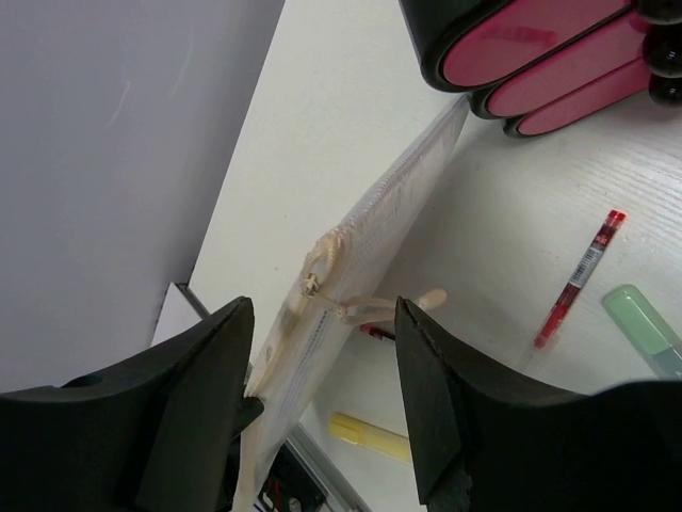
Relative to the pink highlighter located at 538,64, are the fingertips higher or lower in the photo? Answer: lower
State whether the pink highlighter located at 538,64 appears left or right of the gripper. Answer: right
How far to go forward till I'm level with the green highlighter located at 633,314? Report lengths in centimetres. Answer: 6.4
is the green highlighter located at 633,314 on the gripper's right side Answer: yes
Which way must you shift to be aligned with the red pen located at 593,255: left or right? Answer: right
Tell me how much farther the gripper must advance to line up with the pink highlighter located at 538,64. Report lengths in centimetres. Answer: 12.9
